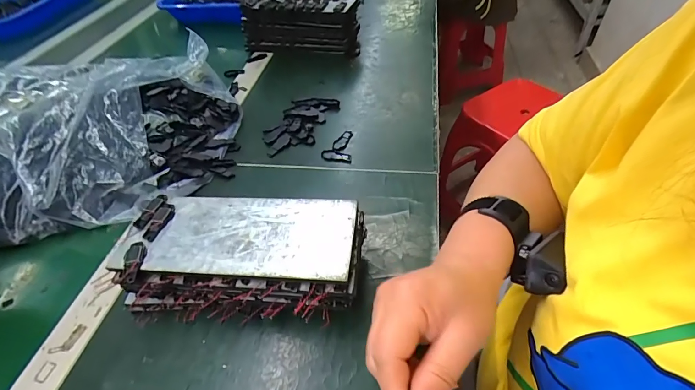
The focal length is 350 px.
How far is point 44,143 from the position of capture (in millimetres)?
389

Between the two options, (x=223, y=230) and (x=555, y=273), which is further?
(x=223, y=230)

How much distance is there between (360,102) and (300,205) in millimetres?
268

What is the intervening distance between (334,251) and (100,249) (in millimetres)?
321

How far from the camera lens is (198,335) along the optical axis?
0.301m

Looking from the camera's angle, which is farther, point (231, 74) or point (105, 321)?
point (231, 74)

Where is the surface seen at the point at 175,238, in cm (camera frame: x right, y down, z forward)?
(-14.7, 3.7, 30.1)

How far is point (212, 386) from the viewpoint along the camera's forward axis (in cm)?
27.2

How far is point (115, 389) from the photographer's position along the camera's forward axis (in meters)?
0.278

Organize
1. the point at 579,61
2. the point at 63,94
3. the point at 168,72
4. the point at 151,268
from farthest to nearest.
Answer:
the point at 579,61
the point at 168,72
the point at 63,94
the point at 151,268

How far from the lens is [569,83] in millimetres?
1800

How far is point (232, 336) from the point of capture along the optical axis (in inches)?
11.65

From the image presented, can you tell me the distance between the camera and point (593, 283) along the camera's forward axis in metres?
0.213

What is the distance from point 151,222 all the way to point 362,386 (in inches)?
8.79

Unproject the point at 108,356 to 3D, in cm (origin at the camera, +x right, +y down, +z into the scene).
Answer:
(-20.1, 13.6, 29.7)

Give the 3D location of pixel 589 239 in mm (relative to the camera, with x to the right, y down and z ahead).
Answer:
(156, 29, 227)

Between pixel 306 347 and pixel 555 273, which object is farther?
pixel 306 347

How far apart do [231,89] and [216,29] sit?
0.364 meters

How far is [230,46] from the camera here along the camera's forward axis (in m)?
0.874

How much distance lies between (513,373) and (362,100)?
0.388m

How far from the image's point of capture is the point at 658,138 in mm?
201

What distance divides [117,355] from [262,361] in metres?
0.127

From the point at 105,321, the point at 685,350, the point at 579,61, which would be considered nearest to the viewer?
the point at 685,350
